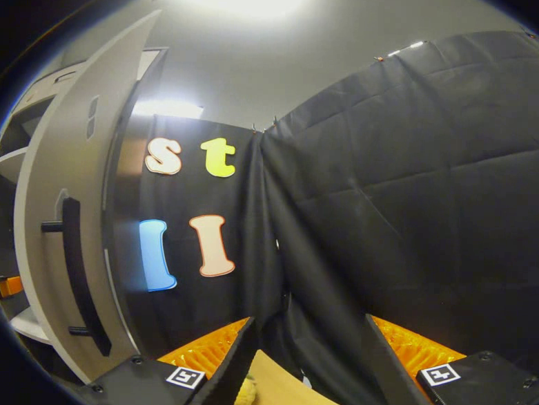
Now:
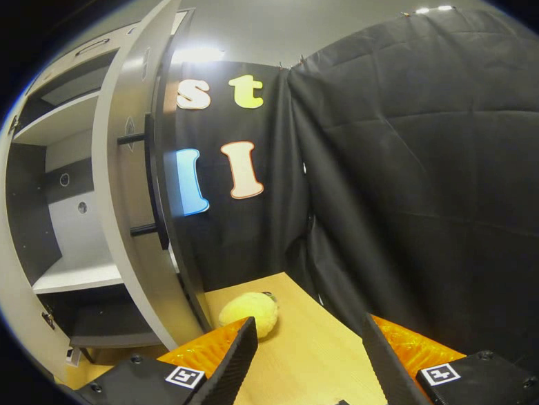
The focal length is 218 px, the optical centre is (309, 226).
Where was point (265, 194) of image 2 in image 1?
[236, 272]
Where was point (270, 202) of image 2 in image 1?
[242, 280]
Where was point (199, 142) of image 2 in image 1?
[166, 212]
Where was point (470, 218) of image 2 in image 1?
[457, 283]
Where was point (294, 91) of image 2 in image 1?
[266, 158]
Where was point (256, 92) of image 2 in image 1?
[228, 158]
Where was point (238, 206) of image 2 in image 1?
[208, 284]
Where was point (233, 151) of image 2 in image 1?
[202, 225]
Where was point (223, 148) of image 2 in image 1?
[191, 222]
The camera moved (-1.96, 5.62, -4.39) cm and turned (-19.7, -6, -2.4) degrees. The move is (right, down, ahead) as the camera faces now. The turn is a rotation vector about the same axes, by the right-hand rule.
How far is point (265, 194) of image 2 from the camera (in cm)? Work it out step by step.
Match in image 1: (236, 272)
Lens distortion: too large to triangulate
Depth by eye ≈ 105.9 cm
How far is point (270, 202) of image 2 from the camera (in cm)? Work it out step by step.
Match in image 1: (242, 280)
Lens distortion: too large to triangulate
Depth by eye ≈ 108.1 cm
